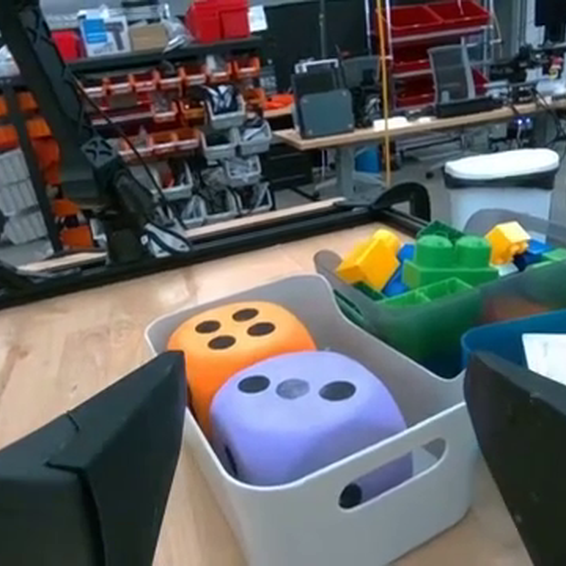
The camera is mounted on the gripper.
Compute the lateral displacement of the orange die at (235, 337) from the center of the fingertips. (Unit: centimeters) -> Left by 3.9 centimeters.
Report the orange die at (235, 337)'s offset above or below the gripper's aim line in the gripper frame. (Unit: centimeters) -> Down by 8.2 centimeters.
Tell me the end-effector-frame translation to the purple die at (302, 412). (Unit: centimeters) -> Left by 0.1 centimeters, down by 7.9 centimeters and forward by 9.9 centimeters.
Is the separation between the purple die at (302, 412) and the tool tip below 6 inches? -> Yes.
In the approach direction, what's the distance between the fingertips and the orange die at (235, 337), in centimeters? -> Approx. 18.2 centimeters.
